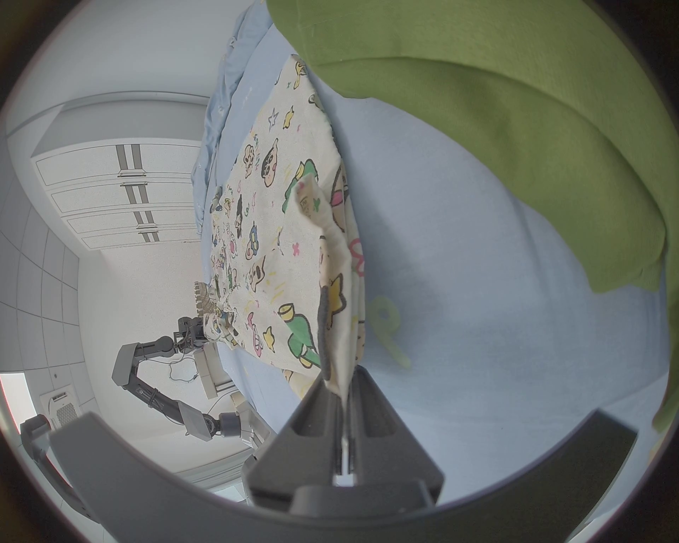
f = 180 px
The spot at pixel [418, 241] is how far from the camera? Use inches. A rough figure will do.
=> About 3 inches from the camera.
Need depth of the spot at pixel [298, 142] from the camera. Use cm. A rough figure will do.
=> Maybe 12 centimetres.
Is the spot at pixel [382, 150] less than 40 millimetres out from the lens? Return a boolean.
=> false
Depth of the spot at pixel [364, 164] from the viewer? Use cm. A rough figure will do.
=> 9 centimetres.
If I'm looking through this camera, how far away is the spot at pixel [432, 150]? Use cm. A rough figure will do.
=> Maybe 6 centimetres.
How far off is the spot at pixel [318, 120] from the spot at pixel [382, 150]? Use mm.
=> They're about 60 millimetres apart.
